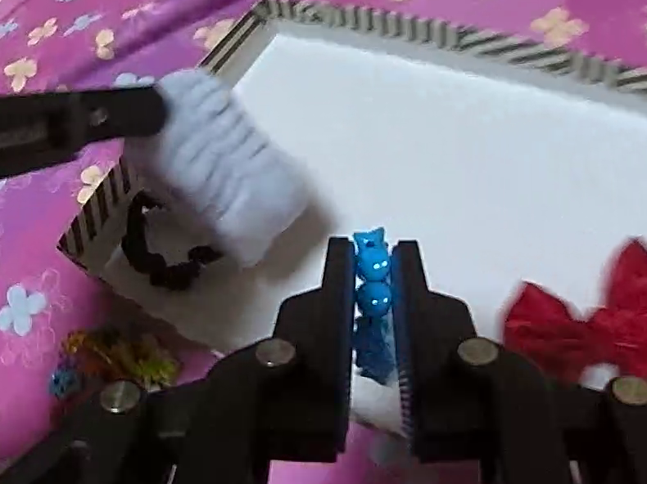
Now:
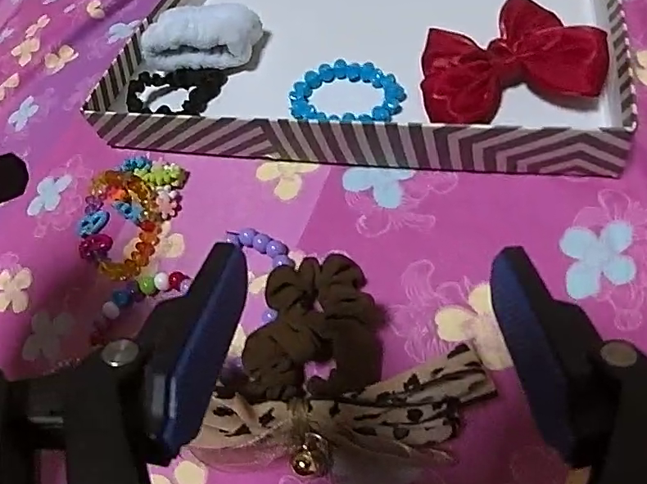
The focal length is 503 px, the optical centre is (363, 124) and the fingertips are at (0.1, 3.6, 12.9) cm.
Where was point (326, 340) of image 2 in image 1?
out of view
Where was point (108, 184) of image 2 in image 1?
[85, 348]
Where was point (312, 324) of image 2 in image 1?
out of view
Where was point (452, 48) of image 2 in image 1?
[543, 317]
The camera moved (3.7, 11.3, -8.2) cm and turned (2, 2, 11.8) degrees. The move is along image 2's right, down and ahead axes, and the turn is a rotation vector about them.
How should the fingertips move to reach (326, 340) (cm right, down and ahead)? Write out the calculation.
Match in image 1: out of view, so can't triangulate
Depth ≈ 19.2 cm
Right of the camera ≈ -1.5 cm
Down from the camera ≈ 8.8 cm
From the fingertips = (right, down, depth) − fingertips = (-1.5, 8.8, 19.2) − (0.1, 3.6, 12.9) = (-1.6, 5.2, 6.3) cm
Is that point where the fingertips would close? no
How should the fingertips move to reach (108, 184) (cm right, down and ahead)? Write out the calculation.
Match in image 1: (85, 348)
Lens distortion: too large to triangulate
Depth ≈ 28.3 cm
Right of the camera ≈ -15.9 cm
Down from the camera ≈ 3.7 cm
From the fingertips = (right, down, depth) − fingertips = (-15.9, 3.7, 28.3) − (0.1, 3.6, 12.9) = (-16.0, 0.1, 15.4) cm
Is that point where the fingertips would close? no
